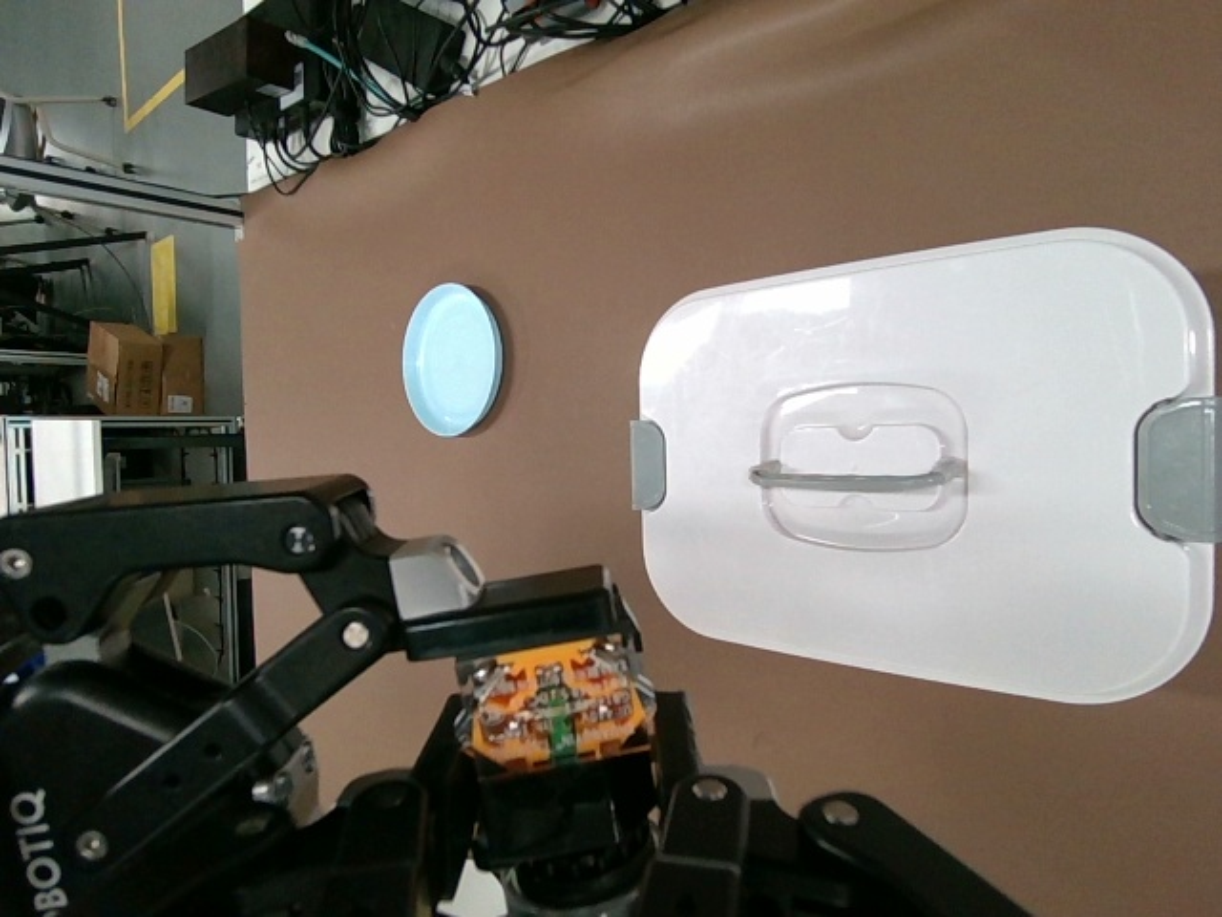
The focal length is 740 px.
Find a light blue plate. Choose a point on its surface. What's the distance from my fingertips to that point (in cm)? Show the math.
Where the fingertips would meet: at (566, 730), depth ≈ 16.4 cm
Light blue plate: at (451, 342), depth ≈ 91.0 cm
Ahead = object depth - fingertip depth = 91.0 - 16.4 = 74.6 cm
Right of the fingertips ≈ -19.1 cm
Down from the fingertips ≈ -20.6 cm
Distance = √(ahead² + right² + down²) = √(74.6² + (-19.1)² + (-20.6)²) = 79.7 cm
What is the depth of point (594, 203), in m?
0.761
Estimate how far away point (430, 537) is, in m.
0.126
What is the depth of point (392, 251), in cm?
100.1
